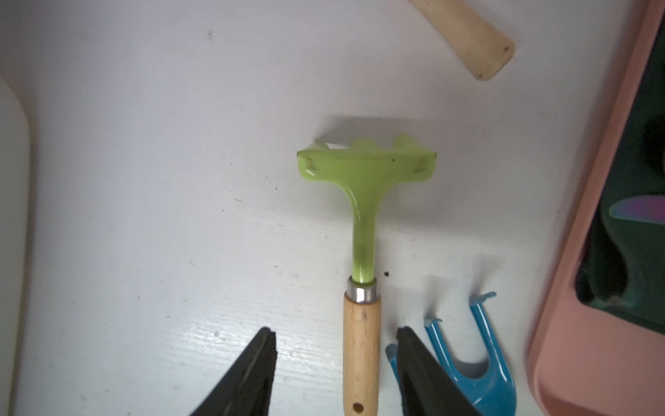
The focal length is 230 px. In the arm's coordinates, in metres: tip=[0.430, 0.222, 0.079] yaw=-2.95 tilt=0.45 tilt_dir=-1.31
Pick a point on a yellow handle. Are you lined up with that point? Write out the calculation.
Yellow handle: at (361, 314)
Spot straight below the gripper: (336, 284)
Offset right in the image ≈ 0.015 m
Offset up in the image ≈ -0.007 m
Image right, in the arm's axes = (cos(yaw), sin(yaw)) = (cos(-2.95), sin(-2.95)) = (-0.982, -0.190)
Image up, in the arm's axes = (-sin(yaw), cos(yaw)) = (0.190, -0.982)
Move = offset right × image right + offset up × image up = 0.015 × (-0.982, -0.190) + (-0.007) × (0.190, -0.982) = (-0.016, 0.004) m
Target = tip + move = (0.430, 0.222) + (-0.016, 0.004) = (0.414, 0.226) m
Distance to move = √((-0.016)² + 0.004²) = 0.016 m
Lined up (within 0.02 m)? 0.016 < 0.02, so yes
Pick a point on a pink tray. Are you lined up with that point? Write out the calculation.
Pink tray: at (596, 358)
Spot straight below the gripper: (336, 284)
Offset right in the image ≈ 0.171 m
Offset up in the image ≈ -0.041 m
Image right, in the arm's axes = (cos(yaw), sin(yaw)) = (cos(-2.95), sin(-2.95)) = (-0.982, -0.190)
Image up, in the arm's axes = (-sin(yaw), cos(yaw)) = (0.190, -0.982)
Move = offset right × image right + offset up × image up = 0.171 × (-0.982, -0.190) + (-0.041) × (0.190, -0.982) = (-0.176, 0.008) m
Target = tip + move = (0.430, 0.222) + (-0.176, 0.008) = (0.254, 0.230) m
Distance to move = √((-0.176)² + 0.008²) = 0.176 m
Lined up (within 0.02 m)? 0.176 ≥ 0.02, so no
